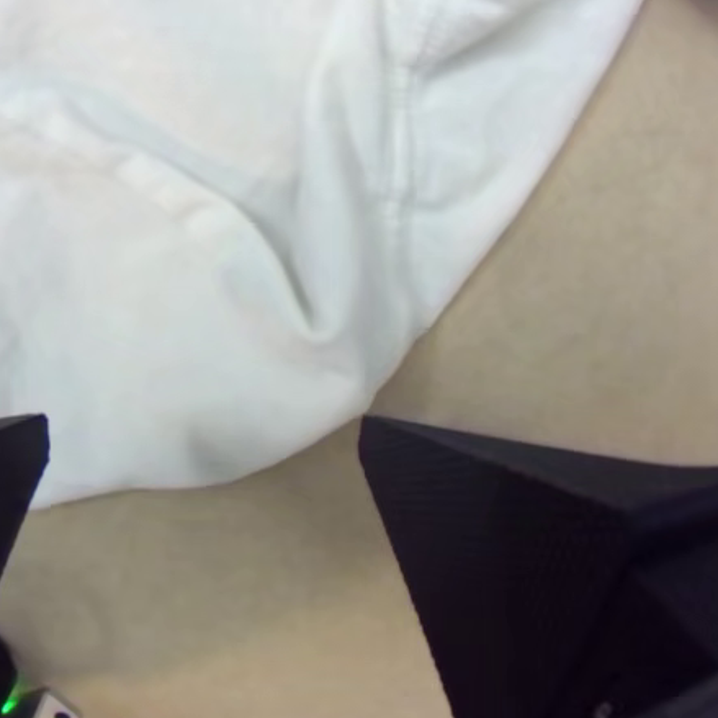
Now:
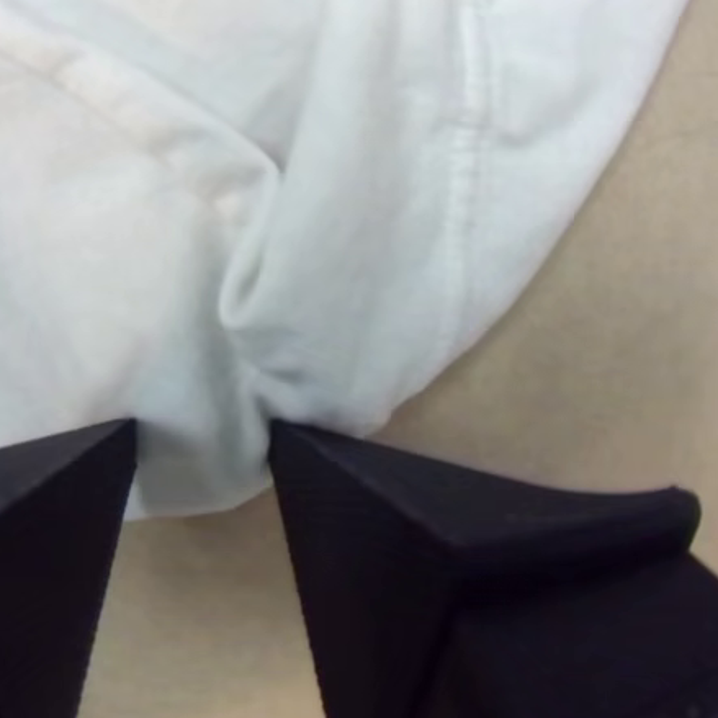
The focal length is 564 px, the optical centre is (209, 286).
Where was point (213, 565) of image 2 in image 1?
[216, 519]
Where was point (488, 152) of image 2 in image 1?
[410, 217]
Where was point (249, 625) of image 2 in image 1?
[244, 572]
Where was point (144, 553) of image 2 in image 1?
[165, 508]
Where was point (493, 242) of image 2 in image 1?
[417, 283]
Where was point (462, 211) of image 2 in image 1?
[392, 261]
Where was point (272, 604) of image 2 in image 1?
[262, 554]
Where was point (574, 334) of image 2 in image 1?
[493, 350]
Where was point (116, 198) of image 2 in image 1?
[149, 253]
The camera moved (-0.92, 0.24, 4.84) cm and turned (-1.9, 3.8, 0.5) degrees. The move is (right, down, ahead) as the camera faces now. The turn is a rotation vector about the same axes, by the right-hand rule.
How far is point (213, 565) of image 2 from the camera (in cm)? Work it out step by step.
In image 1: (216, 519)
Lens distortion: too large to triangulate
Estimated depth ≈ 12.2 cm
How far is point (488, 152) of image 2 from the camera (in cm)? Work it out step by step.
In image 1: (410, 217)
Lens distortion: too large to triangulate
Estimated depth ≈ 9.8 cm
